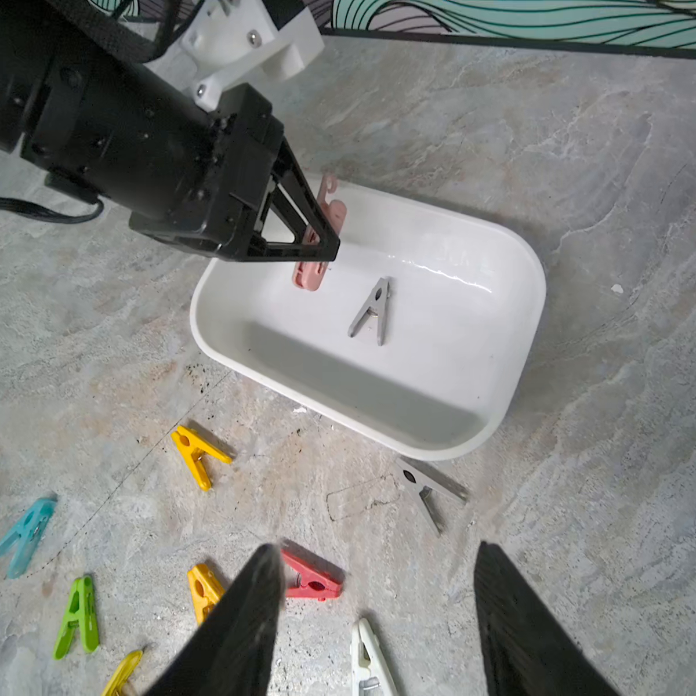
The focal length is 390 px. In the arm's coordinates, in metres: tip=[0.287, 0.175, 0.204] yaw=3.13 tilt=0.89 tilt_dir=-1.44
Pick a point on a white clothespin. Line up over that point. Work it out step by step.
White clothespin: pixel (368, 673)
Going straight down, the gripper lands at: (414, 541)
Error right in the picture ~ -0.032 m
Error up in the picture ~ -0.072 m
Picture right, in the arm's axes = (cos(yaw), sin(yaw)) = (cos(3.13), sin(3.13)) = (-1.000, 0.012)
Picture up, in the arm's axes = (-sin(yaw), cos(yaw)) = (-0.012, -1.000)
Move = error right * picture right + error up * picture up = -0.032 * (-1.000, 0.012) + (-0.072) * (-0.012, -1.000) = (0.033, 0.072) m
New position = tip + move = (0.287, 0.175) + (0.033, 0.072) = (0.320, 0.247) m
Distance to move = sqrt(0.033**2 + 0.072**2) = 0.079 m
Lined up already (within 0.02 m)? 0.079 >= 0.02, so no
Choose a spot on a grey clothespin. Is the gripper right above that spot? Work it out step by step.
Grey clothespin: pixel (419, 477)
Going straight down, the gripper lands at: (414, 541)
Error right in the picture ~ 0.006 m
Error up in the picture ~ 0.040 m
Picture right, in the arm's axes = (cos(yaw), sin(yaw)) = (cos(3.13), sin(3.13)) = (-1.000, 0.012)
Picture up, in the arm's axes = (-sin(yaw), cos(yaw)) = (-0.012, -1.000)
Move = error right * picture right + error up * picture up = 0.006 * (-1.000, 0.012) + 0.040 * (-0.012, -1.000) = (-0.006, -0.040) m
New position = tip + move = (0.287, 0.175) + (-0.006, -0.040) = (0.281, 0.135) m
Distance to move = sqrt((-0.006)**2 + (-0.040)**2) = 0.040 m
Lined up (within 0.02 m)? 0.040 >= 0.02, so no
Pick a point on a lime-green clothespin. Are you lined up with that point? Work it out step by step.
Lime-green clothespin: pixel (82, 595)
Going straight down, the gripper lands at: (414, 541)
Error right in the picture ~ -0.246 m
Error up in the picture ~ -0.039 m
Picture right, in the arm's axes = (cos(yaw), sin(yaw)) = (cos(3.13), sin(3.13)) = (-1.000, 0.012)
Picture up, in the arm's axes = (-sin(yaw), cos(yaw)) = (-0.012, -1.000)
Move = error right * picture right + error up * picture up = -0.246 * (-1.000, 0.012) + (-0.039) * (-0.012, -1.000) = (0.246, 0.036) m
New position = tip + move = (0.287, 0.175) + (0.246, 0.036) = (0.533, 0.211) m
Distance to move = sqrt(0.246**2 + 0.036**2) = 0.249 m
Lined up (within 0.02 m)? 0.249 >= 0.02, so no
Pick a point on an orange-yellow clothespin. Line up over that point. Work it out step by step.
Orange-yellow clothespin: pixel (191, 445)
Going straight down, the gripper lands at: (414, 541)
Error right in the picture ~ -0.176 m
Error up in the picture ~ 0.062 m
Picture right, in the arm's axes = (cos(yaw), sin(yaw)) = (cos(3.13), sin(3.13)) = (-1.000, 0.012)
Picture up, in the arm's axes = (-sin(yaw), cos(yaw)) = (-0.012, -1.000)
Move = error right * picture right + error up * picture up = -0.176 * (-1.000, 0.012) + 0.062 * (-0.012, -1.000) = (0.175, -0.064) m
New position = tip + move = (0.287, 0.175) + (0.175, -0.064) = (0.462, 0.111) m
Distance to move = sqrt(0.175**2 + (-0.064)**2) = 0.186 m
Lined up already (within 0.02 m)? 0.186 >= 0.02, so no
